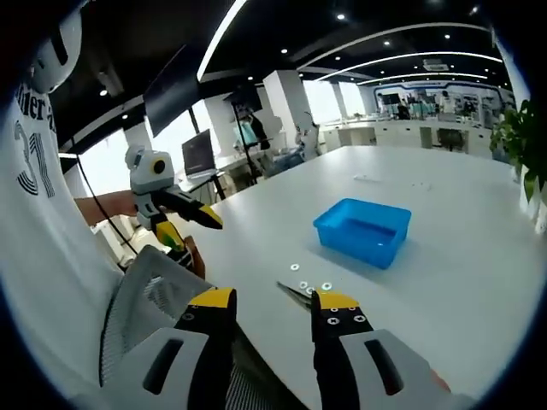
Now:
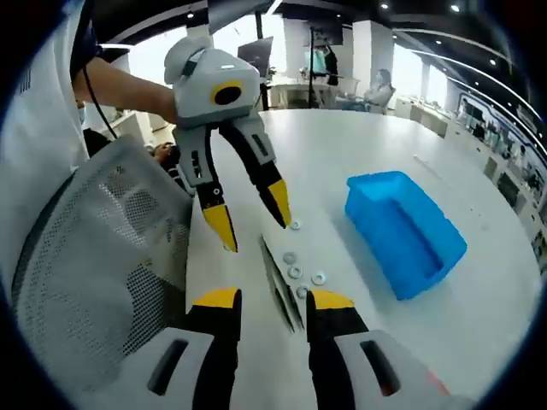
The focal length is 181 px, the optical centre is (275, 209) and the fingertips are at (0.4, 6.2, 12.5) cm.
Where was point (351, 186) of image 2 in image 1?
[317, 226]
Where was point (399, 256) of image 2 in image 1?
[369, 247]
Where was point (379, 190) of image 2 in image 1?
[337, 218]
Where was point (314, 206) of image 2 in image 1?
[299, 250]
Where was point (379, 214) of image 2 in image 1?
[344, 233]
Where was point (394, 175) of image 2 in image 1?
[342, 203]
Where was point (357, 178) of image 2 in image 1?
[319, 218]
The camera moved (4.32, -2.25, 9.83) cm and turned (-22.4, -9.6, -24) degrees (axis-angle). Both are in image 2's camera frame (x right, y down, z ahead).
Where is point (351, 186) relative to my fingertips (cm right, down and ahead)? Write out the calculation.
Same point in image 1: (317, 226)
Lens distortion: small
With the camera's turn undone = (317, 226) rotated by (22.4, 9.6, 24) degrees = (355, 179)
Shift in y = 179 − 186 = -7 px, too small to triangulate
Depth by eye ≈ 21.3 cm
Right of the camera ≈ 9.6 cm
Down from the camera ≈ -2.9 cm
From the fingertips = (right, down, depth) − fingertips = (9.6, -2.9, 21.3) − (0.4, 6.2, 12.5) = (9.2, -9.1, 8.8) cm
Between the fingers? no
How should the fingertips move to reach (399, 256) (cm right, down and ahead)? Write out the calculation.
Same point in image 1: (369, 247)
Lens distortion: too large to triangulate
Depth by eye ≈ 14.8 cm
Right of the camera ≈ 12.6 cm
Down from the camera ≈ 4.8 cm
From the fingertips = (right, down, depth) − fingertips = (12.6, 4.8, 14.8) − (0.4, 6.2, 12.5) = (12.2, -1.4, 2.3) cm
Between the fingers? no
